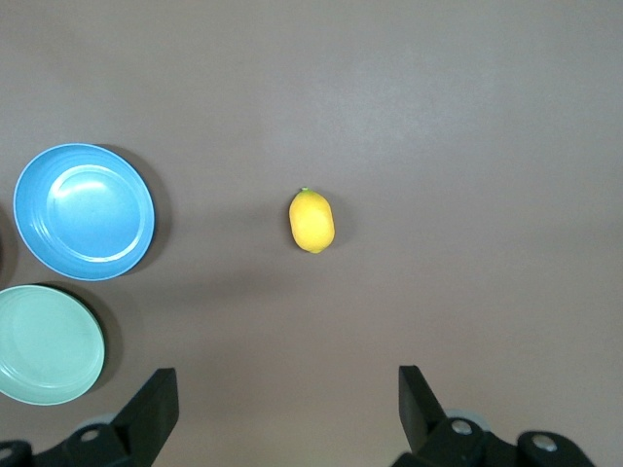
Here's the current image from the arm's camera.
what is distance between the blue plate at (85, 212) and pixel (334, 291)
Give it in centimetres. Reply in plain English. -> The distance from the blue plate at (85, 212) to pixel (334, 291) is 38.9 cm.
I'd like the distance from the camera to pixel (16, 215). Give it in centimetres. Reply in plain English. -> The z-distance from the camera to pixel (16, 215) is 53.6 cm.
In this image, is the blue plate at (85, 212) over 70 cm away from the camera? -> nope
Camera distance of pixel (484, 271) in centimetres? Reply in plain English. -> Looking through the camera, pixel (484, 271) is about 57.3 cm away.
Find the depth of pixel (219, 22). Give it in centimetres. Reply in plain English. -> The distance from the camera to pixel (219, 22) is 51.0 cm.
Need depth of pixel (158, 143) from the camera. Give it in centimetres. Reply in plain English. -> The range from the camera to pixel (158, 143) is 54.0 cm.
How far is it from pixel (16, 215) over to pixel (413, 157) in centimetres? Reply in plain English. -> In the real scene, pixel (16, 215) and pixel (413, 157) are separated by 57.8 cm, point to point.
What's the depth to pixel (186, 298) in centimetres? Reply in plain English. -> Looking through the camera, pixel (186, 298) is about 58.3 cm away.
